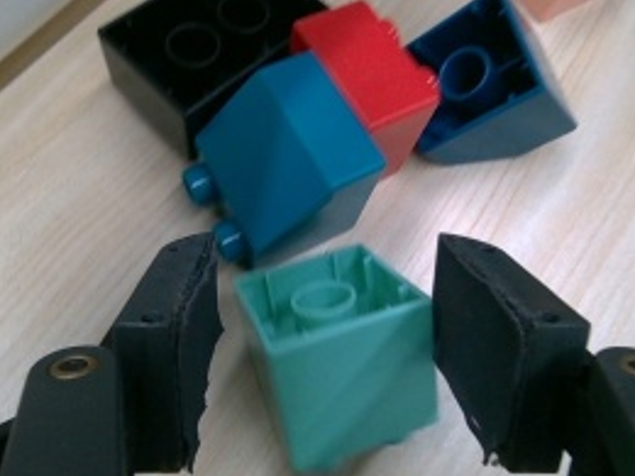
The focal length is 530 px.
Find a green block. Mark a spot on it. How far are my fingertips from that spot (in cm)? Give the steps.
Where the fingertips would meet: pixel (328, 286), depth ~ 11.4 cm
Green block: pixel (338, 318), depth ~ 9.0 cm
Forward = object depth - fingertip depth = 9.0 - 11.4 = -2.4 cm
Right of the fingertips ~ 0.0 cm
Down from the fingertips ~ 0.4 cm
Distance = sqrt(forward**2 + right**2 + down**2) = sqrt((-2.4)**2 + 0.0**2 + 0.4**2) = 2.4 cm
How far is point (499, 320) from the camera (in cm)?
6.8
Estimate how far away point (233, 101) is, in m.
0.114
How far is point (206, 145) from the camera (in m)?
0.119
